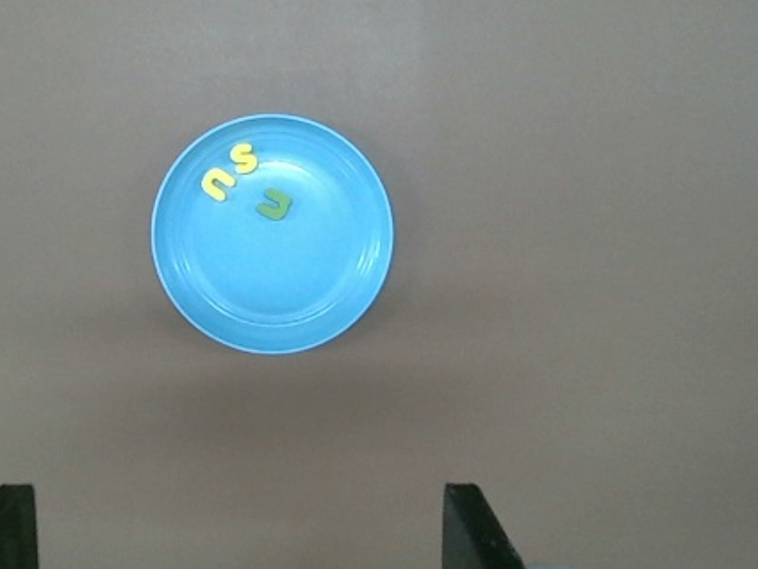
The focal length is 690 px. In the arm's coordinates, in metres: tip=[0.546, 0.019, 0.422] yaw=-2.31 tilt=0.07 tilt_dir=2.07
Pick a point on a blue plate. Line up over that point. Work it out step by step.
Blue plate: pixel (273, 230)
Going straight down, the gripper lands at: (285, 234)
Error right in the picture: about -0.010 m
Error up in the picture: about 0.003 m
Picture right, in the arm's axes = (cos(yaw), sin(yaw)) = (cos(-2.31), sin(-2.31)) = (-0.674, -0.739)
Picture up, in the arm's axes = (-sin(yaw), cos(yaw)) = (0.739, -0.674)
Move = error right * picture right + error up * picture up = -0.010 * (-0.674, -0.739) + 0.003 * (0.739, -0.674) = (0.009, 0.005) m
Goal = tip + move = (0.546, 0.019) + (0.009, 0.005) = (0.555, 0.024) m
Distance to move = sqrt(0.009^2 + 0.005^2) = 0.010 m
Lined up to begin with (within 0.02 m)? 0.010 < 0.02, so yes
